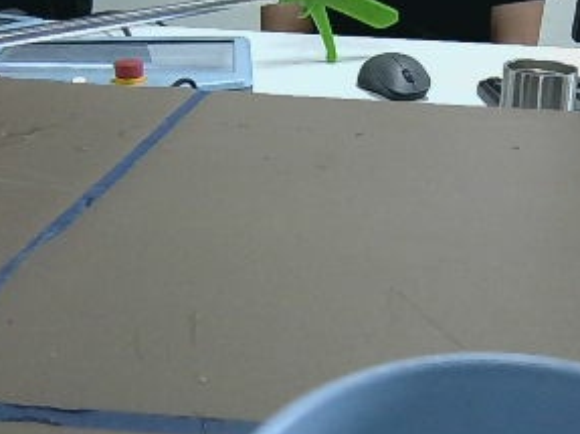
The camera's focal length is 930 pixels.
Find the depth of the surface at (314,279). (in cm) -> Maybe 41.2 centimetres.
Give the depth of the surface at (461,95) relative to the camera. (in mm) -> The camera is 1067 millimetres from the surface at (461,95).
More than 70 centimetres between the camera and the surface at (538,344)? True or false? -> false
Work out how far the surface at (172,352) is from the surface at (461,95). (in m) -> Close to 0.773 metres.
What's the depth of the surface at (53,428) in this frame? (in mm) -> It's about 314 millimetres away.
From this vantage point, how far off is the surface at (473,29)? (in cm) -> Around 147.7 centimetres.
